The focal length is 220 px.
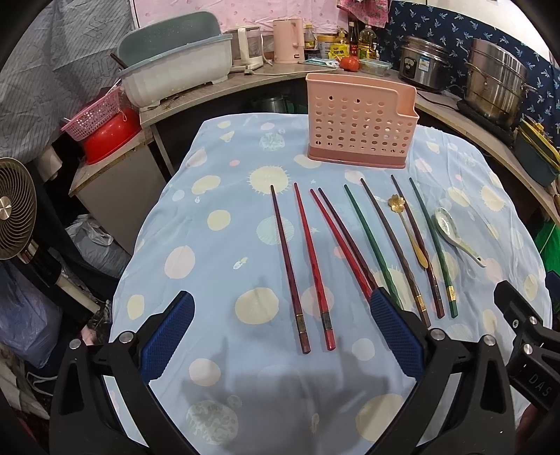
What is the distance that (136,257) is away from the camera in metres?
0.26

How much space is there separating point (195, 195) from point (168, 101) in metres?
0.50

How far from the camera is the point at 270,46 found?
2.652 ft

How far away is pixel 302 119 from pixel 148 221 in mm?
377

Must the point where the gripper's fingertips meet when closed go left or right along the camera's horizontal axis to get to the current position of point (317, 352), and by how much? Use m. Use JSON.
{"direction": "right", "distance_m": 0.036}

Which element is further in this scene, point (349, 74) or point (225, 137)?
point (349, 74)

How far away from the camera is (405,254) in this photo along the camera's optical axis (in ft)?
0.78

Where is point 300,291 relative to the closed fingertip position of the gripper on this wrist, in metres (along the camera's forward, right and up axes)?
(0.092, 0.021, -0.034)

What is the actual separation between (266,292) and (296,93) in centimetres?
97.4

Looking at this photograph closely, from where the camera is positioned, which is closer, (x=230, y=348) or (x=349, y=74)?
(x=230, y=348)

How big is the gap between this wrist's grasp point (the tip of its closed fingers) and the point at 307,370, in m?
0.11

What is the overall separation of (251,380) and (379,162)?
0.37 metres

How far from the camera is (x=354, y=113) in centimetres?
28.3

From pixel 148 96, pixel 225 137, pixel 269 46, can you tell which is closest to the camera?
pixel 225 137

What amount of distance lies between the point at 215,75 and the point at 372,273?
2.522 ft

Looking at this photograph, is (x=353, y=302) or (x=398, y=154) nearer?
(x=353, y=302)

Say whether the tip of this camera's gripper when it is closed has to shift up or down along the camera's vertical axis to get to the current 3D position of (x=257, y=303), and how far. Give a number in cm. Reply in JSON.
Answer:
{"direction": "down", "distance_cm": 4.5}

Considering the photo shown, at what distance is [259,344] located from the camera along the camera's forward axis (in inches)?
7.41

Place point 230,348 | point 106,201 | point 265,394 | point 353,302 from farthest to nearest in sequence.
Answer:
1. point 106,201
2. point 353,302
3. point 230,348
4. point 265,394

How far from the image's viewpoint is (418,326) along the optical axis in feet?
0.23

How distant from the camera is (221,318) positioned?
20.6cm

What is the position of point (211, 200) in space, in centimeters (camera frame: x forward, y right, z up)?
(31.6, -10.5, 4.2)

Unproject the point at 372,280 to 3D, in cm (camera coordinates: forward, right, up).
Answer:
(21.9, 10.1, -5.8)

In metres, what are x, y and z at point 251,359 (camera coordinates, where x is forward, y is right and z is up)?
(0.178, -0.028, -0.127)

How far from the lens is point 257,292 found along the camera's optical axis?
0.23 m

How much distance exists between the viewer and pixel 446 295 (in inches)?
7.73

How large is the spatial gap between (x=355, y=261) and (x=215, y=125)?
45.6cm
